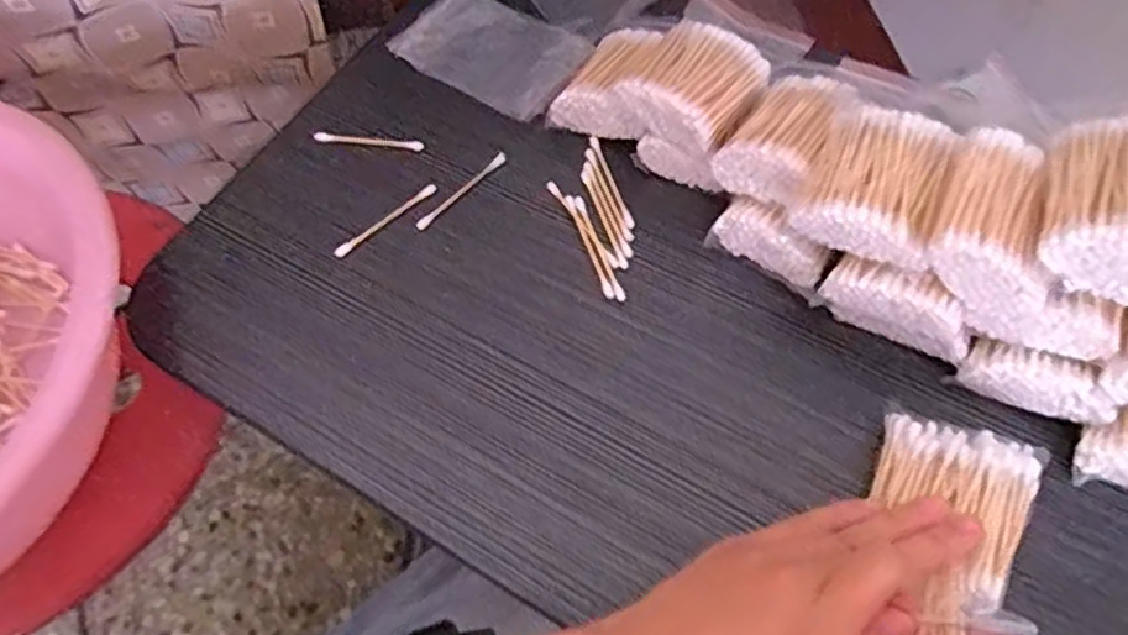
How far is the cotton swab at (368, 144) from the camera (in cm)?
49.7
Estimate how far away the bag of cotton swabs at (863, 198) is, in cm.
37.3
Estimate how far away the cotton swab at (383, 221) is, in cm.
46.9
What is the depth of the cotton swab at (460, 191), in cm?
47.7
